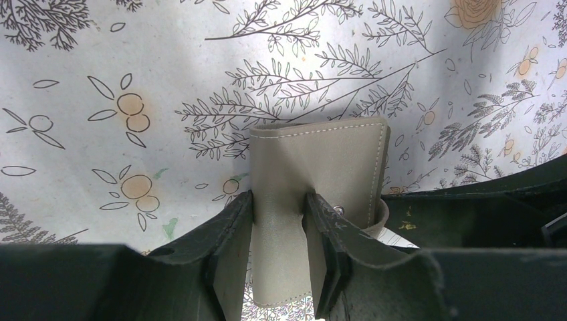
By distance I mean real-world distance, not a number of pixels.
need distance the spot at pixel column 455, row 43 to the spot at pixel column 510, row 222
Somewhere around 10.6 cm.
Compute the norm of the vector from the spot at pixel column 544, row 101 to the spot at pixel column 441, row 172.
Roughly 11.1 cm.
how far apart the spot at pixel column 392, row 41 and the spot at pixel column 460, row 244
About 12.3 cm apart.
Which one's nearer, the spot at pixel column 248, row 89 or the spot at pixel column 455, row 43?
The spot at pixel column 248, row 89, it seems.
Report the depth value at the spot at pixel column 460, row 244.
It's roughly 16.8 cm from the lens.
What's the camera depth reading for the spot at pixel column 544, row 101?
The spot at pixel column 544, row 101 sits about 22.7 cm away.
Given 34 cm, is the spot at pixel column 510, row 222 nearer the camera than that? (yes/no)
yes
